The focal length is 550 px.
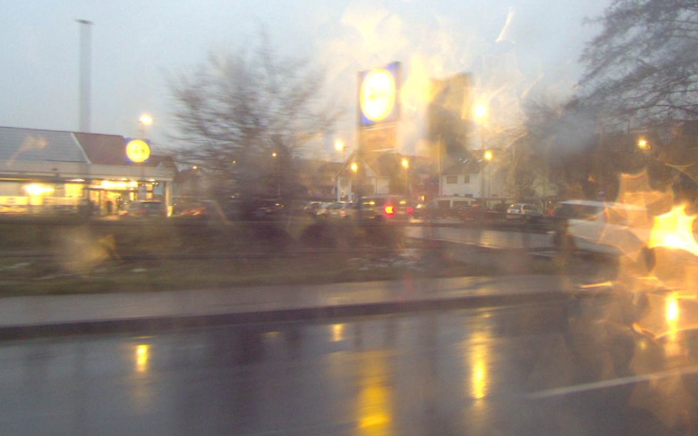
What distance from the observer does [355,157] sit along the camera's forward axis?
67.2 ft

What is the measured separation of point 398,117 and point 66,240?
36.2ft

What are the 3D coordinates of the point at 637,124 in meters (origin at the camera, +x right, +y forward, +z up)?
(12.43, 24.35, 3.90)

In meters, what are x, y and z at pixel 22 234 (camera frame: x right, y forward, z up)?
(-8.51, 14.08, -0.41)

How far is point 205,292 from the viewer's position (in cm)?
864

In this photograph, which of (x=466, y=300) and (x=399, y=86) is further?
(x=399, y=86)

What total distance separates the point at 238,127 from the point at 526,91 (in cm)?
1731

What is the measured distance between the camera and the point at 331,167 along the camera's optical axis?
17.3 metres

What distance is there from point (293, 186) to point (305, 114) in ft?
7.41

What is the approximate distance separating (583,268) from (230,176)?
35.8 feet

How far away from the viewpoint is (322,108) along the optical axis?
16.9 metres

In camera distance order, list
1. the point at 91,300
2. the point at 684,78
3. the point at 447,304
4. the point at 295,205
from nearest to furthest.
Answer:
the point at 91,300, the point at 447,304, the point at 295,205, the point at 684,78

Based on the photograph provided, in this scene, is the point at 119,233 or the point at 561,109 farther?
the point at 561,109

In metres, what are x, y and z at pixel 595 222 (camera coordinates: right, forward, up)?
(6.91, 15.81, -0.10)

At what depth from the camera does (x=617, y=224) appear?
15280 millimetres

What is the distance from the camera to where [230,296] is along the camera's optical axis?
8.38 meters

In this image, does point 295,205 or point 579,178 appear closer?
point 295,205

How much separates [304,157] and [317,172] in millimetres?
624

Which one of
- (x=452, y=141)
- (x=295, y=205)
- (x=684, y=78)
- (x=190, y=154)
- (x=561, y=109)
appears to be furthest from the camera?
(x=561, y=109)

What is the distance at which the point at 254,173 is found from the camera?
17.5 metres

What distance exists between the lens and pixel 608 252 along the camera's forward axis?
15.5 metres

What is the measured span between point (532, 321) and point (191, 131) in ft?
35.9

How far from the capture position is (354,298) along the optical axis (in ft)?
28.0
